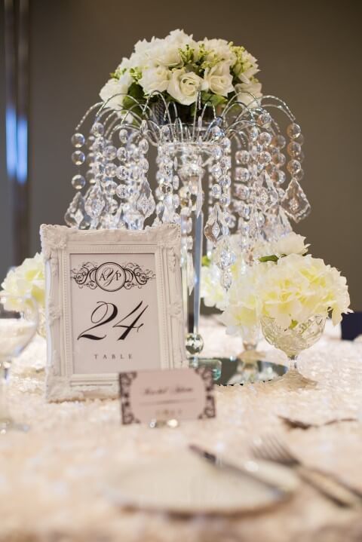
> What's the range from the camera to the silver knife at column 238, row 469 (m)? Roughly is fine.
Approximately 0.91 m.
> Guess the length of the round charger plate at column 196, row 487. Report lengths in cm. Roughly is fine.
Approximately 17 cm.
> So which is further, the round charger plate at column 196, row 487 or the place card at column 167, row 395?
The place card.
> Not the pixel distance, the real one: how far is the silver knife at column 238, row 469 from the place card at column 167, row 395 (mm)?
Approximately 166 mm.
